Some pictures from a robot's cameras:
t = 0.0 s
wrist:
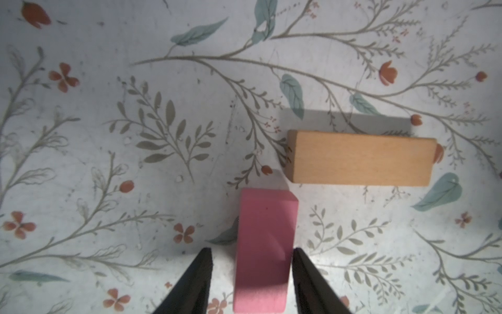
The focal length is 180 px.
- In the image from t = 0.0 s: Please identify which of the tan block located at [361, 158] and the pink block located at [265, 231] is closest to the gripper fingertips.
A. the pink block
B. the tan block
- A. the pink block
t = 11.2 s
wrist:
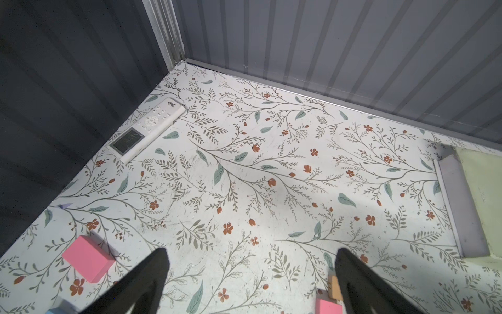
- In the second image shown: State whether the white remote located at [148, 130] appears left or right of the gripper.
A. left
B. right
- A. left
